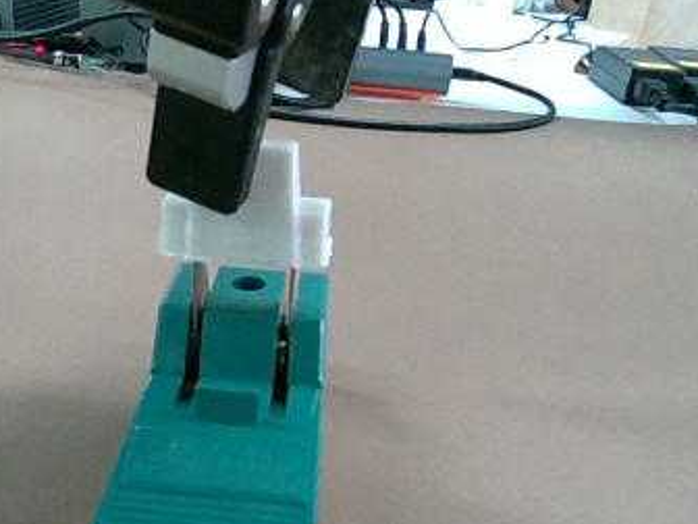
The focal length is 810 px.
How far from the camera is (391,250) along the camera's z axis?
361 mm

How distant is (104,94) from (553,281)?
35.4cm

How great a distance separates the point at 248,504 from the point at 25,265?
0.641ft

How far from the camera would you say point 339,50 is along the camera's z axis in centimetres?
22.8

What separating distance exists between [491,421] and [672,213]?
0.247m

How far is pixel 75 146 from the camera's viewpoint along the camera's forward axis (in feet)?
1.486

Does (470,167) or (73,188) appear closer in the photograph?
(73,188)

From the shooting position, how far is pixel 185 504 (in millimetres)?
152

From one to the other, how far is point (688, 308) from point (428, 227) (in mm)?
116

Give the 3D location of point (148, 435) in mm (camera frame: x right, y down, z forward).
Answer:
(-44, 38, 170)

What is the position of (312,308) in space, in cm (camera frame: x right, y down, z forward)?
(-0.9, 1.2, 19.8)

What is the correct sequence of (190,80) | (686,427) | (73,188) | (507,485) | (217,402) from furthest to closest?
(73,188), (686,427), (507,485), (217,402), (190,80)

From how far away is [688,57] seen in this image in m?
0.799

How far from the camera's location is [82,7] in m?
0.671

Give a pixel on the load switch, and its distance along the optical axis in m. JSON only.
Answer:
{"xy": [204, 518], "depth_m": 0.149}

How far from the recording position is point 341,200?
0.411 meters

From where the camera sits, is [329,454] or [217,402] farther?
[329,454]

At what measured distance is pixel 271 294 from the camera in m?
0.200
